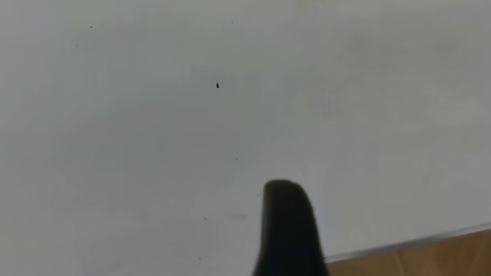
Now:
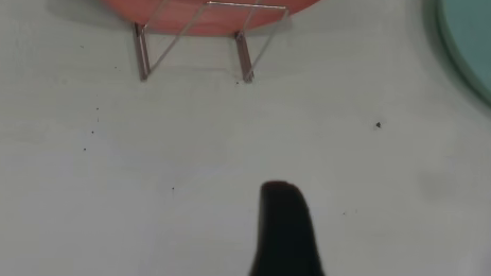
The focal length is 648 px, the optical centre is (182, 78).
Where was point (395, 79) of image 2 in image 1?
out of view
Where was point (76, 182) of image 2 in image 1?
[230, 1]
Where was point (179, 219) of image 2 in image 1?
[325, 14]
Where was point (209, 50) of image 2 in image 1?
out of view
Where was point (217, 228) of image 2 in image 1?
[361, 15]
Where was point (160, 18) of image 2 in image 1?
out of view
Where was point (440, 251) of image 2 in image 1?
out of view
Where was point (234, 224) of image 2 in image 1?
[376, 10]
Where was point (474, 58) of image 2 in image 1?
out of view
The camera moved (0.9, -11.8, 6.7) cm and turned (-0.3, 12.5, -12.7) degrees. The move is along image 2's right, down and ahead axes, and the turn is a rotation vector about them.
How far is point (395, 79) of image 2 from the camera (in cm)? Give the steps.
In image 1: out of view, so can't triangulate
Estimated depth ≈ 48.8 cm
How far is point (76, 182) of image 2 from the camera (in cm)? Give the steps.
In image 1: (230, 1)
Lens distortion: small
Corrected for the turn = (230, 1) rotated by (0.3, -12.5, 12.7) degrees = (105, -6)
Parallax in y = -6 − 182 = -188 px
Pixels from centre = -6 − 78 = -84 px
Depth = (focal length × move down − pixels from centre × move ahead) ÷ parallax = (648 × (-11.8) − (-84) × 6.7) ÷ (-188) = (-7646.4 − (-562.8)) ÷ (-188) = -7083.6 ÷ (-188) = 37.7 cm
